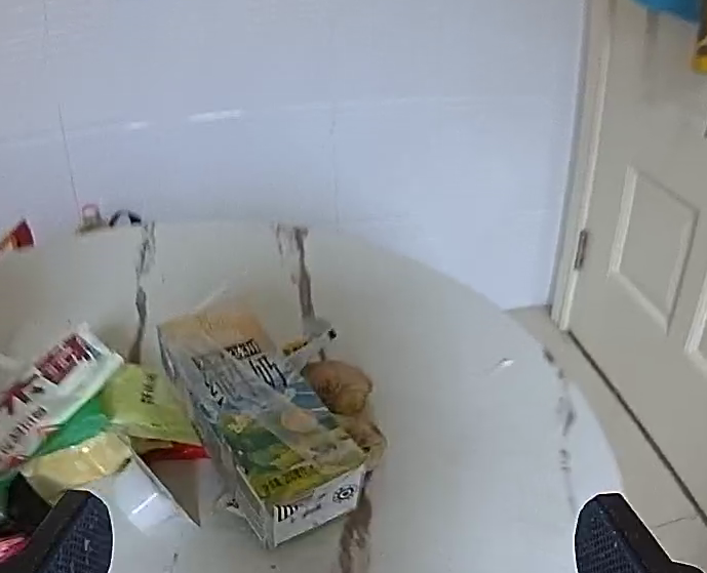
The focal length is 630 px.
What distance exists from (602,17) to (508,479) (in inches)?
49.89

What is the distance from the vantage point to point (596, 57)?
1.293 metres

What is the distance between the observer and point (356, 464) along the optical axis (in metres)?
0.236

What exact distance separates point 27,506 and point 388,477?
171mm

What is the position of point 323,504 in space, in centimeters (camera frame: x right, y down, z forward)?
(-1.2, 8.7, 24.2)

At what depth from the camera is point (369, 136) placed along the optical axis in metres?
1.360

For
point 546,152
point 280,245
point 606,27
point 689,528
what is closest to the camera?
point 280,245

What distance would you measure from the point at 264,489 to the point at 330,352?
0.510ft

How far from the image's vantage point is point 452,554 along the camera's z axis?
9.69 inches

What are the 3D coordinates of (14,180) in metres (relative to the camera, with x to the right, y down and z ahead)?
(-0.729, -0.240, 1.221)

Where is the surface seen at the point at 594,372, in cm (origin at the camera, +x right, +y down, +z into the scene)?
(58.9, 20.3, 145.8)

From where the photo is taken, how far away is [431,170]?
1.430m

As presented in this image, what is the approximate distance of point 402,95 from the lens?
52.24 inches

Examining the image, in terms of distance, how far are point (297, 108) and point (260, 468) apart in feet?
3.794

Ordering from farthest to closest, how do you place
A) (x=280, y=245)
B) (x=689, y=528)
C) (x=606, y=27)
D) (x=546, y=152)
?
(x=546, y=152) > (x=606, y=27) > (x=689, y=528) > (x=280, y=245)

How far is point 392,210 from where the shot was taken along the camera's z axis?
1460mm

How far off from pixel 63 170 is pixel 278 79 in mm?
496

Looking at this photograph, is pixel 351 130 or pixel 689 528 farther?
pixel 351 130

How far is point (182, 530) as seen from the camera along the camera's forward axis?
0.844ft

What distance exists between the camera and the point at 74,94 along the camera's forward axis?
1170mm

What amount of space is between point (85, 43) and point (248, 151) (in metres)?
0.419

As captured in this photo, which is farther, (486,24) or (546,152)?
(546,152)

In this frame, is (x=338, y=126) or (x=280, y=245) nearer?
(x=280, y=245)
